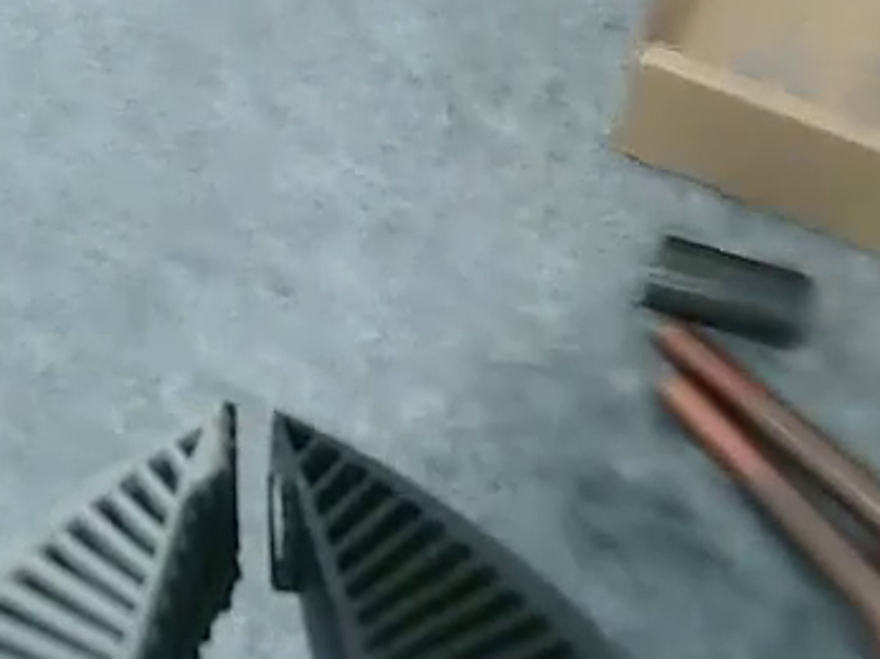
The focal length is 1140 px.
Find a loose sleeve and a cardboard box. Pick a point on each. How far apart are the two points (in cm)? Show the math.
Loose sleeve: at (729, 292), depth ≈ 24.0 cm
Cardboard box: at (863, 188), depth ≈ 23.6 cm
Gap in the image plane ≈ 3.4 cm
Depth gap = 24.0 − 23.6 = 0.4 cm
Distance = √(gap in the image plane² + depth gap²) = √(3.4² + 0.4²) = 3.4 cm
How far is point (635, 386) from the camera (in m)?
0.244
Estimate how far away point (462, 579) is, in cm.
9.7
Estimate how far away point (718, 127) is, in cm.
24.2
